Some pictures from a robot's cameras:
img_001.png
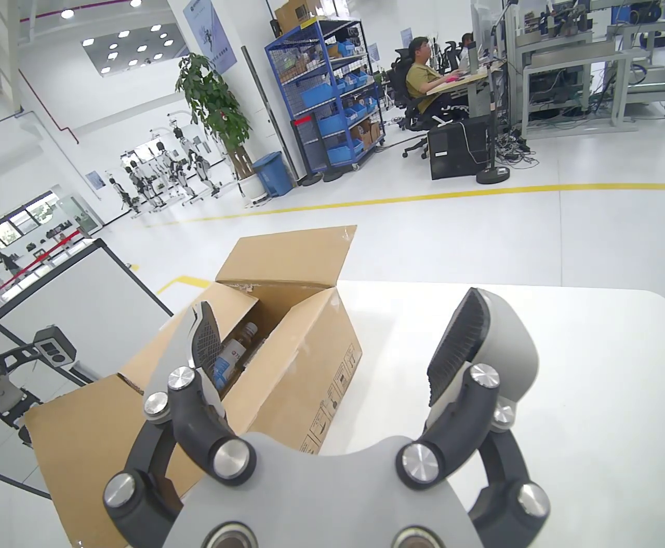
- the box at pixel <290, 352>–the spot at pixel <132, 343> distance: 0.86 meters.
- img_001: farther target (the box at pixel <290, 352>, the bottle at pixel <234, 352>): The bottle.
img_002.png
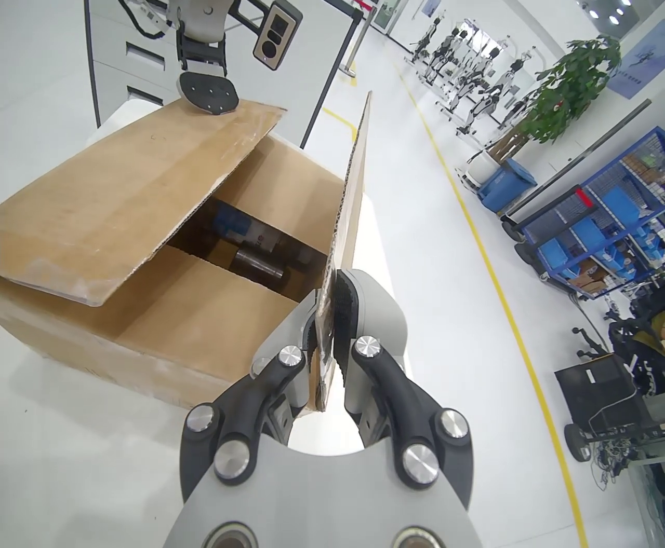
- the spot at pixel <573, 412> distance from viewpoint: 1.65 meters.
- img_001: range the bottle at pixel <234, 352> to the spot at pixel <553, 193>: 2.24 meters.
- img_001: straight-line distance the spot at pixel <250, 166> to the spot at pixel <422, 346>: 3.49 meters.
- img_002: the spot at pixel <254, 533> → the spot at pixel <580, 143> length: 3.25 meters.
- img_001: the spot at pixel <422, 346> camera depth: 0.42 meters.
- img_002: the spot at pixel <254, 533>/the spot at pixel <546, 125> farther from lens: The spot at pixel <546, 125>.
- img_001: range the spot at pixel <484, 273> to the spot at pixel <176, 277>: 2.57 meters.
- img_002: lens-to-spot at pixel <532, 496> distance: 1.22 meters.
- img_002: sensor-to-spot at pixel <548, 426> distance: 1.53 meters.
